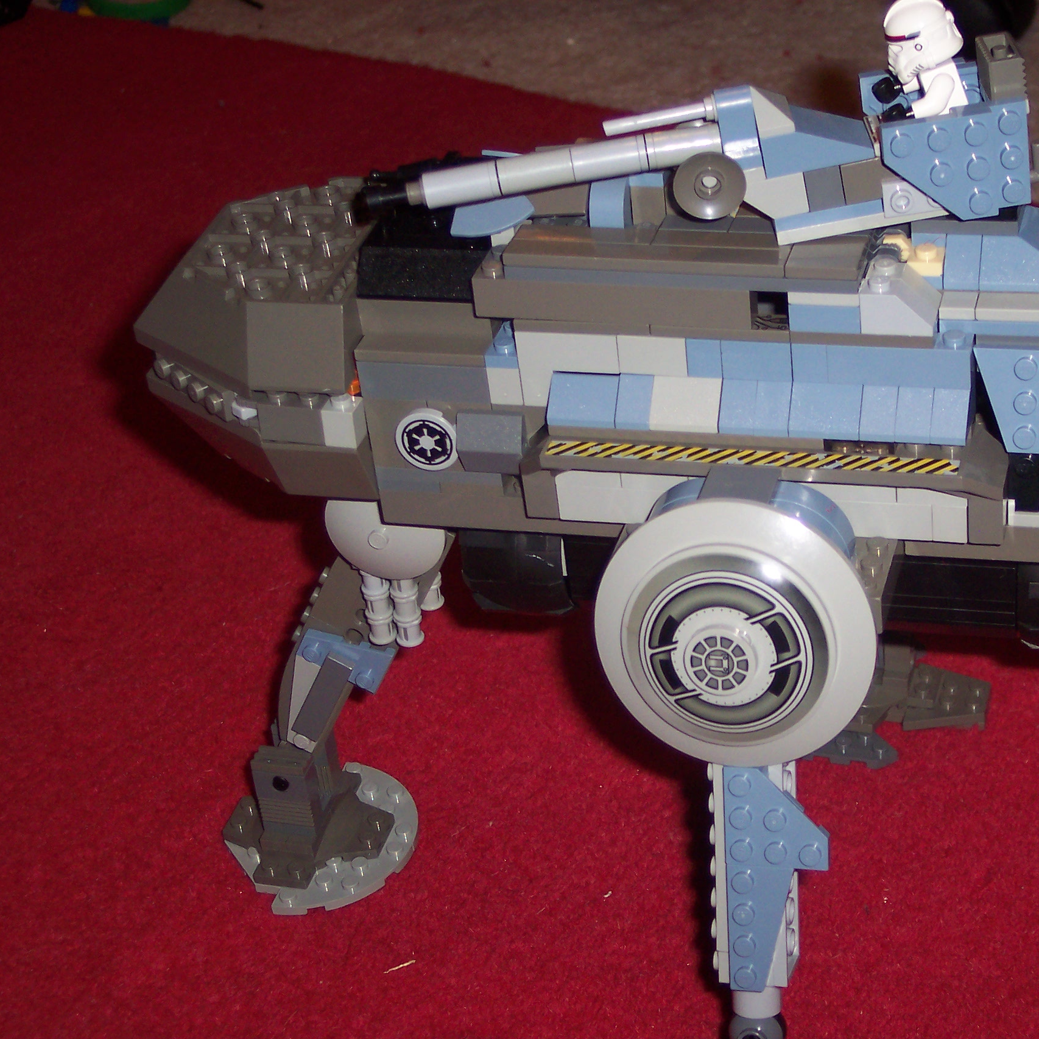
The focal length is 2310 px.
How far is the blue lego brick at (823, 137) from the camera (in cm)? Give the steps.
Opposite edges: (760, 148), (865, 128)
Real size: about 2.4 cm
Apparent size = sqrt((865 - 760)^2 + (148 - 128)^2) = 107 px
Distance = focal length * real size / apparent size = 2310 * 2.4 / 107 = 51.8 cm
